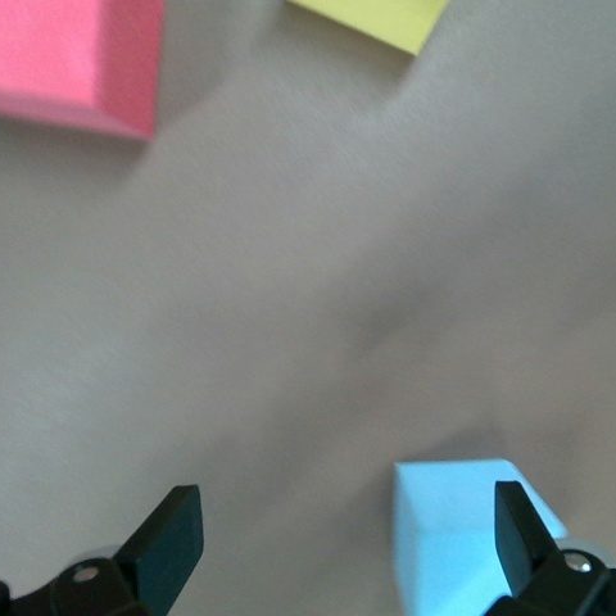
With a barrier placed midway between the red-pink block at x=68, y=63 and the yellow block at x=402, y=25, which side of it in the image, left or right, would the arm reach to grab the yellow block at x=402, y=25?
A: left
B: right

B: right

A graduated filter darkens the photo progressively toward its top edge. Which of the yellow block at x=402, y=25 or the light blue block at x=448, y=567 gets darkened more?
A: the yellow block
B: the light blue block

A: the yellow block

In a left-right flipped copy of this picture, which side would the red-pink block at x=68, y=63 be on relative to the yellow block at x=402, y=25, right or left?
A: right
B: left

A: right

